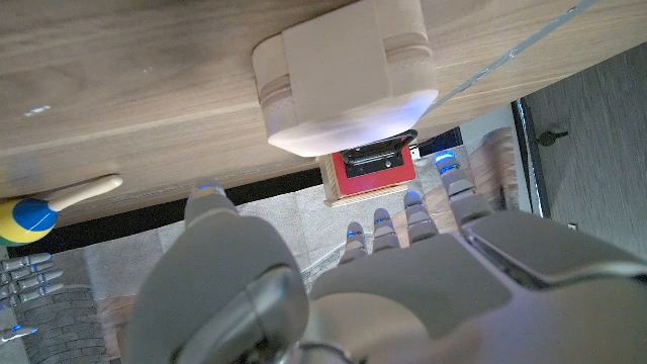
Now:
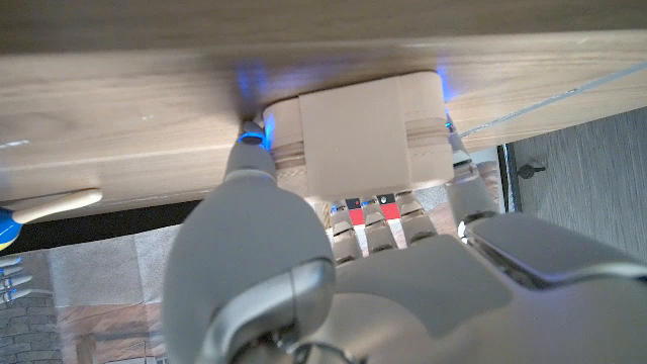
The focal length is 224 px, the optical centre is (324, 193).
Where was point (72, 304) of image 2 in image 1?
[109, 296]
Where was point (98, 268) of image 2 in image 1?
[128, 262]
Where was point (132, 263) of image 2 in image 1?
[158, 255]
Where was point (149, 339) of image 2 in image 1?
hidden
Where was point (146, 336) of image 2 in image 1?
hidden
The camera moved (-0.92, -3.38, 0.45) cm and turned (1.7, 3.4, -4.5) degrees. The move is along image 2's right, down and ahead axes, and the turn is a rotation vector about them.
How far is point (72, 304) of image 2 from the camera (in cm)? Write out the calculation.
Match in image 1: (109, 296)
Lens distortion: small, but non-square pixels can throw off triangulation
Depth by eye ≈ 65.1 cm
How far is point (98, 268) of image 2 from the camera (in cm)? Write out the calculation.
Match in image 1: (128, 262)
Lens distortion: small
With the camera's turn undone = (128, 262) rotated by (-1.7, -3.4, 4.5) degrees = (96, 256)
Disparity in y = 256 - 268 = -12 px
Pixels from centre = 256 - 193 = 63 px
Depth = (focal length × move down - pixels from centre × move ahead) / disparity = (224 × (-3.38) - 63 × 0.45) / (-12) = (-757.12 - 28.35) / (-12) = -785.47 / (-12) = 65.5 cm
